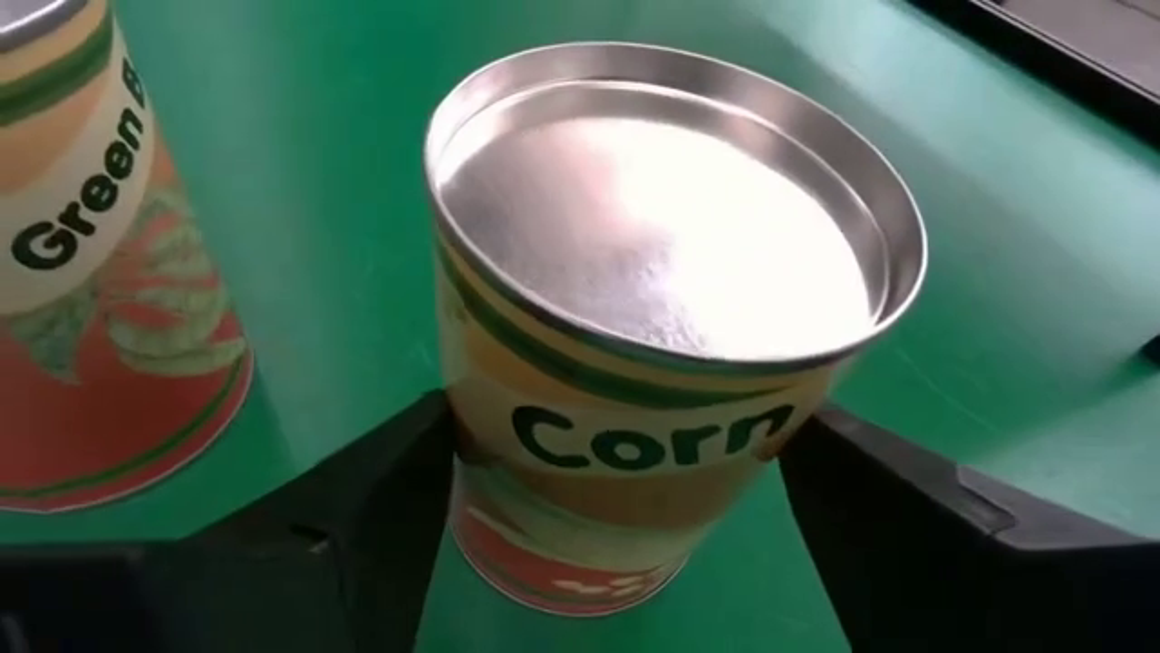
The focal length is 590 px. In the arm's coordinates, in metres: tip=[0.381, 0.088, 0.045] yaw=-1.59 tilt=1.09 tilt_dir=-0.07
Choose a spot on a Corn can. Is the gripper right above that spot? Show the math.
Corn can: at (671, 236)
Going straight down, the gripper lands at: (632, 421)
Offset right in the image ≈ -0.001 m
Offset up in the image ≈ 0.004 m
Image right, in the arm's axes = (cos(yaw), sin(yaw)) = (cos(-1.59), sin(-1.59)) = (-0.019, -1.000)
Image up, in the arm's axes = (-sin(yaw), cos(yaw)) = (1.000, -0.019)
Move = offset right · image right + offset up · image up = -0.001 · (-0.019, -1.000) + 0.004 · (1.000, -0.019) = (0.004, 0.001) m
Target = tip + move = (0.381, 0.088) + (0.004, 0.001) = (0.385, 0.089) m
Length of the move = √(0.004² + 0.001²) = 0.004 m
Lined up (within 0.02 m)? 0.004 < 0.02, so yes
